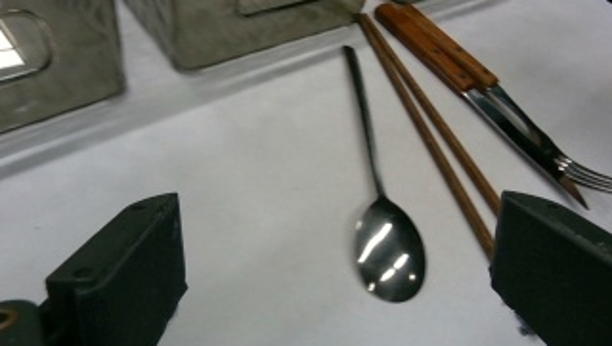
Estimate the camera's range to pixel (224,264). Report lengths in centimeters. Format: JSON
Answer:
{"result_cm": 18.5}
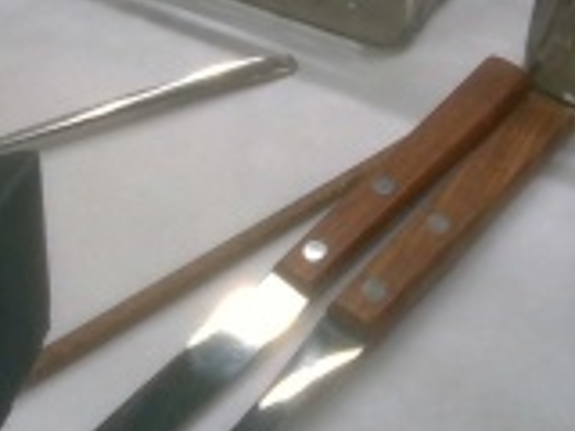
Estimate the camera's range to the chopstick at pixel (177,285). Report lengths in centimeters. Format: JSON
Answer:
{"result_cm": 21.0}
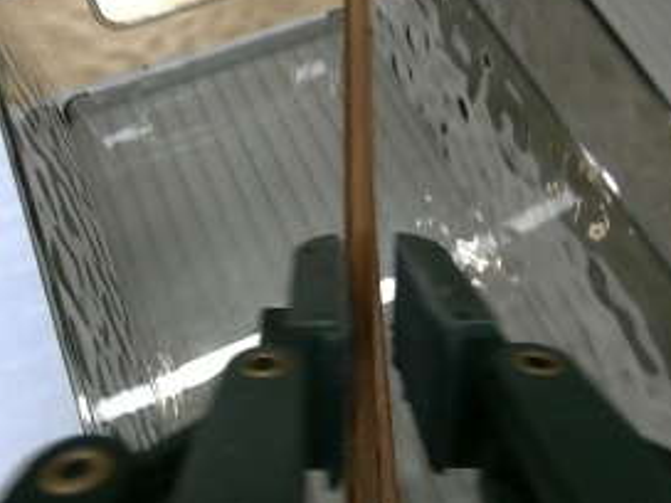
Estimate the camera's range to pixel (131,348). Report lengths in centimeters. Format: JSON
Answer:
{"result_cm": 19.3}
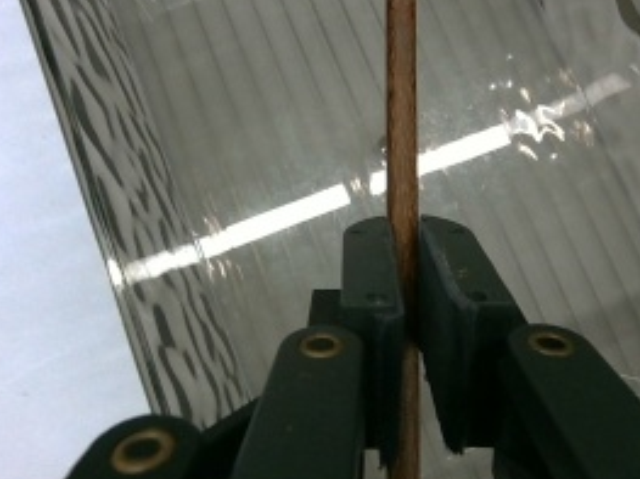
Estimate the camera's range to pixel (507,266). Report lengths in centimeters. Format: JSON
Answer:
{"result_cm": 17.8}
